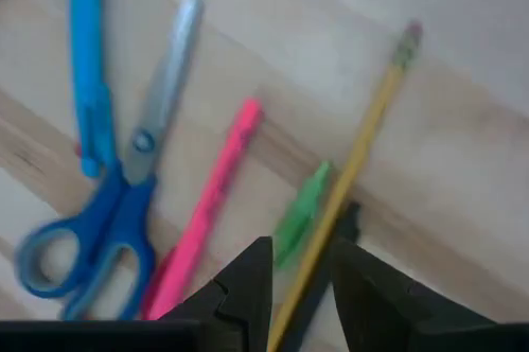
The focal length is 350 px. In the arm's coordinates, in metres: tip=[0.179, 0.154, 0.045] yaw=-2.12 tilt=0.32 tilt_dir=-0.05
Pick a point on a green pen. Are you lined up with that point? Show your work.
Green pen: pixel (291, 234)
Where the gripper would land: (310, 218)
Error right in the picture ≈ -0.010 m
Error up in the picture ≈ -0.008 m
Picture right, in the arm's axes = (cos(yaw), sin(yaw)) = (cos(-2.12), sin(-2.12)) = (-0.522, -0.853)
Picture up, in the arm's axes = (-sin(yaw), cos(yaw)) = (0.853, -0.522)
Move = error right × picture right + error up × picture up = -0.010 × (-0.522, -0.853) + (-0.008) × (0.853, -0.522) = (-0.002, 0.013) m
Goal = tip + move = (0.179, 0.154) + (-0.002, 0.013) = (0.177, 0.167) m
Length of the move = √((-0.002)² + 0.013²) = 0.013 m
Lined up (within 0.02 m)? 0.013 < 0.02, so yes
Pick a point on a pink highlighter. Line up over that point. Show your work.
Pink highlighter: pixel (177, 267)
Where the gripper would land: (310, 218)
Error right in the picture ≈ -0.067 m
Error up in the picture ≈ -0.026 m
Picture right, in the arm's axes = (cos(yaw), sin(yaw)) = (cos(-2.12), sin(-2.12)) = (-0.522, -0.853)
Picture up, in the arm's axes = (-sin(yaw), cos(yaw)) = (0.853, -0.522)
Move = error right × picture right + error up × picture up = -0.067 × (-0.522, -0.853) + (-0.026) × (0.853, -0.522) = (0.013, 0.071) m
Goal = tip + move = (0.179, 0.154) + (0.013, 0.071) = (0.192, 0.225) m
Length of the move = √(0.013² + 0.071²) = 0.072 m
Lined up to begin with (within 0.02 m)? 0.072 ≥ 0.02, so no
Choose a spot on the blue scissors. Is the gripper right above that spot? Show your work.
Blue scissors: pixel (106, 227)
Where the gripper would land: (310, 218)
Error right in the picture ≈ -0.109 m
Error up in the picture ≈ -0.007 m
Picture right, in the arm's axes = (cos(yaw), sin(yaw)) = (cos(-2.12), sin(-2.12)) = (-0.522, -0.853)
Picture up, in the arm's axes = (-sin(yaw), cos(yaw)) = (0.853, -0.522)
Move = error right × picture right + error up × picture up = -0.109 × (-0.522, -0.853) + (-0.007) × (0.853, -0.522) = (0.051, 0.097) m
Goal = tip + move = (0.179, 0.154) + (0.051, 0.097) = (0.230, 0.251) m
Length of the move = √(0.051² + 0.097²) = 0.110 m
Lined up (within 0.02 m)? 0.110 ≥ 0.02, so no
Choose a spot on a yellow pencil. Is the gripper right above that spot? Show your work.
Yellow pencil: pixel (406, 51)
Where the gripper would land: (310, 218)
Error right in the picture ≈ 0.044 m
Error up in the picture ≈ 0.080 m
Picture right, in the arm's axes = (cos(yaw), sin(yaw)) = (cos(-2.12), sin(-2.12)) = (-0.522, -0.853)
Picture up, in the arm's axes = (-sin(yaw), cos(yaw)) = (0.853, -0.522)
Move = error right × picture right + error up × picture up = 0.044 × (-0.522, -0.853) + 0.080 × (0.853, -0.522) = (0.045, -0.079) m
Goal = tip + move = (0.179, 0.154) + (0.045, -0.079) = (0.224, 0.075) m
Length of the move = √(0.045² + (-0.079)²) = 0.091 m
Lined up (within 0.02 m)? 0.091 ≥ 0.02, so no
